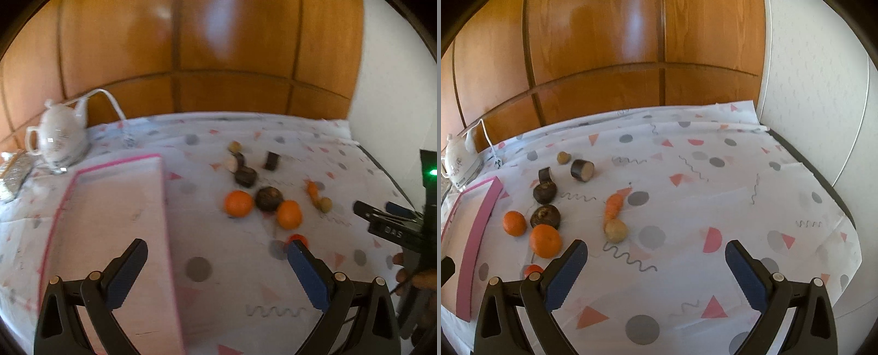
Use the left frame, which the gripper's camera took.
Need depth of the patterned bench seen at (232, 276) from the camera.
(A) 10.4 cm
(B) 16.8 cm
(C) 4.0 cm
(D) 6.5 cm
B

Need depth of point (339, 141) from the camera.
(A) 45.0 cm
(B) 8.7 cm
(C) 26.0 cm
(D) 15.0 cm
A

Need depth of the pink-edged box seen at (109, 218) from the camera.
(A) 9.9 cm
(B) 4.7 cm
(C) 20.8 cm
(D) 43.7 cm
C

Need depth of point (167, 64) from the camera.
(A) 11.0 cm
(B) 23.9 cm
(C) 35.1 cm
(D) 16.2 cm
C

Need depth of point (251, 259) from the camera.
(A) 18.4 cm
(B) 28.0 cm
A

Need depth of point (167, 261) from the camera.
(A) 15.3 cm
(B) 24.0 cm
A

